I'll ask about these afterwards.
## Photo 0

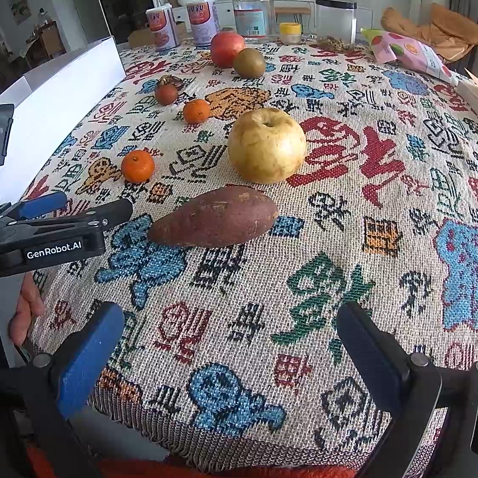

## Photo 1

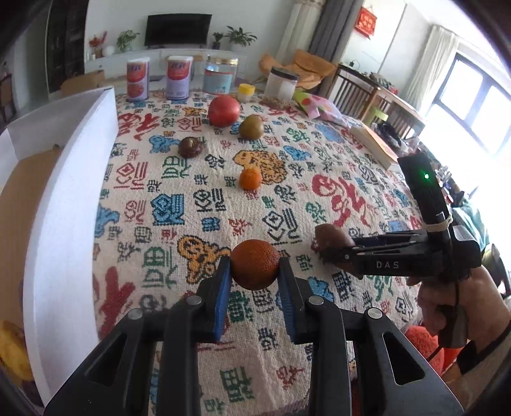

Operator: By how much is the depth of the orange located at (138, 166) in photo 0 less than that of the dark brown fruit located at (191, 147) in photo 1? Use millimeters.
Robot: 61 millimetres.
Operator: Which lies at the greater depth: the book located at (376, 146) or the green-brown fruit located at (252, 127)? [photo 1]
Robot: The book.
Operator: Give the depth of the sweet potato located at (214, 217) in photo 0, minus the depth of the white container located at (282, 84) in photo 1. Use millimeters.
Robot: -308 millimetres.
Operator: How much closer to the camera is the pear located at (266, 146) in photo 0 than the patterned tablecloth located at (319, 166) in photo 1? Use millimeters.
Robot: 184 millimetres.
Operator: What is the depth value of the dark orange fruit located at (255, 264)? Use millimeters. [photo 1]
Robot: 112 millimetres.
